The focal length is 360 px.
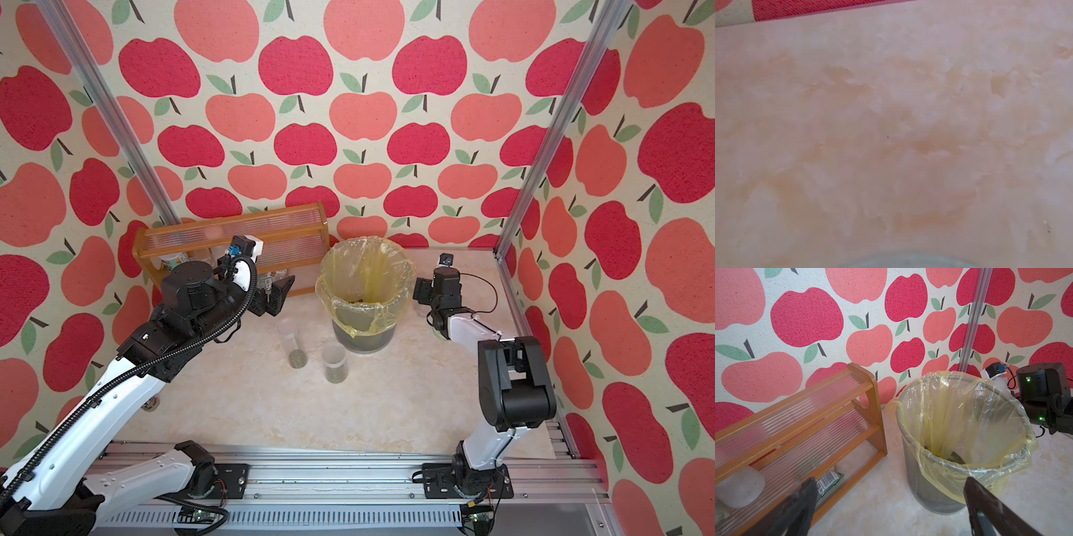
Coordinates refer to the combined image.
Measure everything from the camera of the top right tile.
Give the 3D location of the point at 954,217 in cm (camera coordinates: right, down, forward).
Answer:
(4.0, 5.0, 23.4)

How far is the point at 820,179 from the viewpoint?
257 millimetres

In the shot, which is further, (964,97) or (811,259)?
(964,97)

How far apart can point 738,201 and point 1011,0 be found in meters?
0.28

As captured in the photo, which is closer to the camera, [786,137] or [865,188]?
[865,188]

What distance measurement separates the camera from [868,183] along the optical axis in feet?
0.83

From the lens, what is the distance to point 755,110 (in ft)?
0.97

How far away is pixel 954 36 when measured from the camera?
0.32m

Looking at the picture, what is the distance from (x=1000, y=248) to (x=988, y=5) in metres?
0.21

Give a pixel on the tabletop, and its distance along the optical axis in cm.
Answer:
(936,141), 26.3 cm

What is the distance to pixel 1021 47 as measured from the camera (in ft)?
0.98

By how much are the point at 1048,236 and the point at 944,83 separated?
5.10 inches

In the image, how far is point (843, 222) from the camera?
240mm

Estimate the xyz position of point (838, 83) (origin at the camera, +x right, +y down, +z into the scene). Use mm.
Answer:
(-47, -40, 300)

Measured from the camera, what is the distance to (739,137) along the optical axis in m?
0.28

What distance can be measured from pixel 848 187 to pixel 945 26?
166 mm

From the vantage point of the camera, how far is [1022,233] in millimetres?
225

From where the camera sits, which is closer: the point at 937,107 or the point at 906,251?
the point at 906,251
